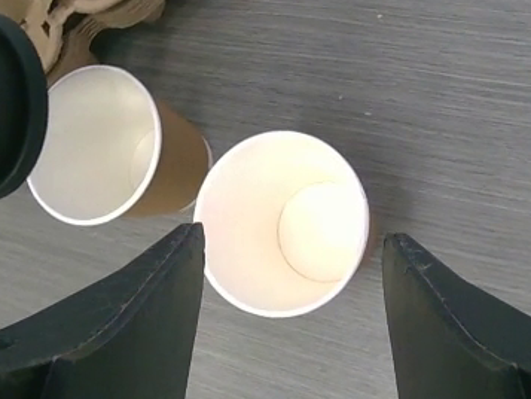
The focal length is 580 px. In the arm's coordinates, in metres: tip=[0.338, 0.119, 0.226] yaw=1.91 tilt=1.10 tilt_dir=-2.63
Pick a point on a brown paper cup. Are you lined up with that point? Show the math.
Brown paper cup: at (122, 154)
Where the gripper would land, going straight down: (405, 272)
Error right in the image ≈ -0.158 m
Error up in the image ≈ 0.069 m
Image right, in the arm's axes = (cos(yaw), sin(yaw)) = (cos(1.91), sin(1.91)) = (-0.333, 0.943)
Image up, in the arm's axes = (-sin(yaw), cos(yaw)) = (-0.943, -0.333)
Move = error right · image right + error up · image up = -0.158 · (-0.333, 0.943) + 0.069 · (-0.943, -0.333) = (-0.012, -0.172) m
Target = tip + move = (0.338, 0.119) + (-0.012, -0.172) = (0.326, -0.053) m
Distance to move = √((-0.012)² + (-0.172)²) = 0.172 m
Lined up (within 0.02 m)? 0.172 ≥ 0.02, so no
